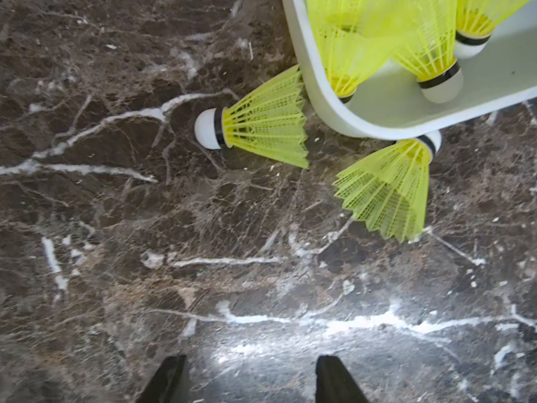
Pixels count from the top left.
- If this image is rotated 90 degrees counterclockwise, would the marble end up above or below the gripper? Format: JSON
- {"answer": "below"}
- Suppose the gripper picks items starting from the bottom of the frame and working up. Which of the shuttlecock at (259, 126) or the marble does it pick second? Format: JSON
- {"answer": "the shuttlecock"}
- Within the frame, could more equal-width items be lined up side by side to the right of the marble than to its left? Format: JSON
- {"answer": "yes"}
- Viewing this photo on a small screen that starts at the top and scrolls down, which of the shuttlecock or the marble comes into view last? Format: JSON
- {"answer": "the marble"}
